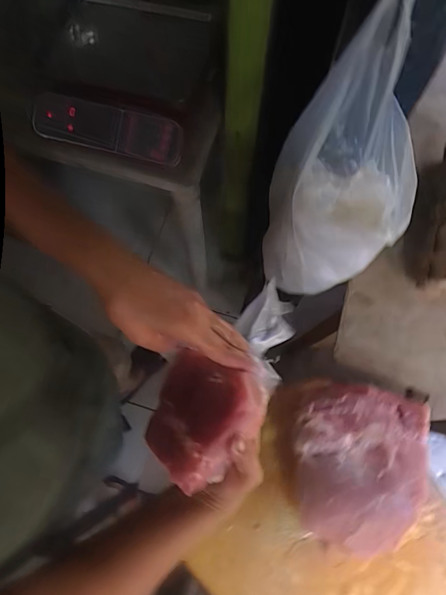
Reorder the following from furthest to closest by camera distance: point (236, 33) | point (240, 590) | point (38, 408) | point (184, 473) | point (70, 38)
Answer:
point (70, 38), point (236, 33), point (240, 590), point (184, 473), point (38, 408)

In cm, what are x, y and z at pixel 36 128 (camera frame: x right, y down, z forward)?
(-38.5, -34.8, 82.1)

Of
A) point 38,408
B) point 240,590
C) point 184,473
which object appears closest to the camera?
point 38,408

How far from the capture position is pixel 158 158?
0.78 metres

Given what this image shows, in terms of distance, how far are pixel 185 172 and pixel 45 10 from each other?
66.7 centimetres

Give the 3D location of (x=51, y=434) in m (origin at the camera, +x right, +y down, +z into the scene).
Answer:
(-0.148, 0.118, 0.344)

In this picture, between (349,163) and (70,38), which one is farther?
(70,38)

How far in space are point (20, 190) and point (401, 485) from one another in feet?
1.70

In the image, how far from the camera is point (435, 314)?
0.62 m

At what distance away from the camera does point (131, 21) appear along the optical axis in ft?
3.44

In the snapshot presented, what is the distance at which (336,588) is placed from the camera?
1.804 feet

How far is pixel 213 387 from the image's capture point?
1.248 feet

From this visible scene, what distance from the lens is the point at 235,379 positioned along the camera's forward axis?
37.1cm

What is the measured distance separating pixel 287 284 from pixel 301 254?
0.282 feet

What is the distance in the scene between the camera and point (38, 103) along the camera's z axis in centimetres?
79.7

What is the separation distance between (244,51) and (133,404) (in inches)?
43.00

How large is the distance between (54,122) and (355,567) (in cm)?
93.8

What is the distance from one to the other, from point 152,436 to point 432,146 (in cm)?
66.6

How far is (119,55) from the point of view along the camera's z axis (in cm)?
113.1

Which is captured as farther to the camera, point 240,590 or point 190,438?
point 240,590

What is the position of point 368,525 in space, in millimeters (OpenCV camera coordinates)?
(170, 267, 466)

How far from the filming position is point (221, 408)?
1.214 ft

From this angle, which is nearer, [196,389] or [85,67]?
[196,389]
